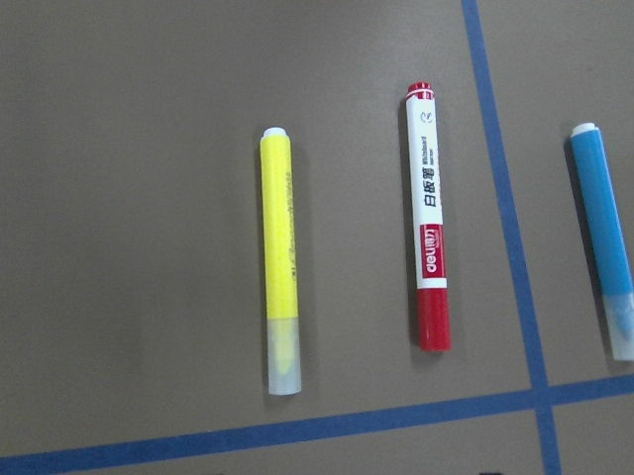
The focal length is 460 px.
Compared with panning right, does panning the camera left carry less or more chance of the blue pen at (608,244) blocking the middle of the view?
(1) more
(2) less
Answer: 2
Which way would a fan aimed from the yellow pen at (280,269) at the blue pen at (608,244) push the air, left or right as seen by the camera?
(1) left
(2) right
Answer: 2
